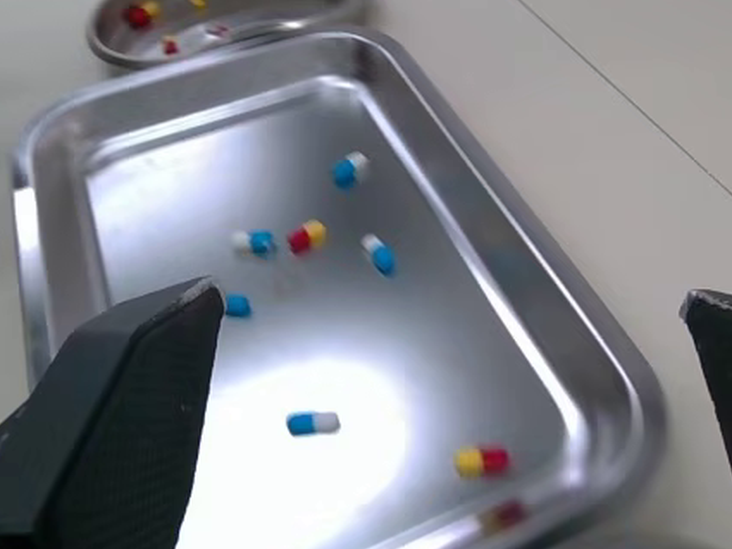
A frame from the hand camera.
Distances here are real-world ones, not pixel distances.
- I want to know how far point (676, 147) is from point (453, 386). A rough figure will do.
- 0.19 meters
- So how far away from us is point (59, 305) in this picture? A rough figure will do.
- 0.29 meters
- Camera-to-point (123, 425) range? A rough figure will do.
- 0.07 meters
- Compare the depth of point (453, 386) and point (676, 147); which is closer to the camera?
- Point (453, 386)
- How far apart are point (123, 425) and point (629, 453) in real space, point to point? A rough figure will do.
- 0.19 meters
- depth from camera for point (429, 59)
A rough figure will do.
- 0.41 meters
